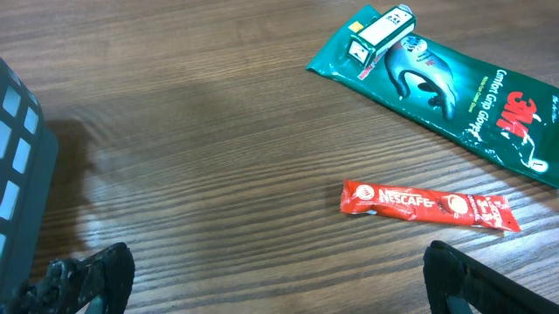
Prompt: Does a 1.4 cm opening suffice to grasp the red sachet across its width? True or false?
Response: False.

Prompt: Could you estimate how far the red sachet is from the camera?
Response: 24.8 cm.

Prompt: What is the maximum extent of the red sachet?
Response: 15.0 cm.

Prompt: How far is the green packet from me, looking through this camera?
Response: 30.4 cm.

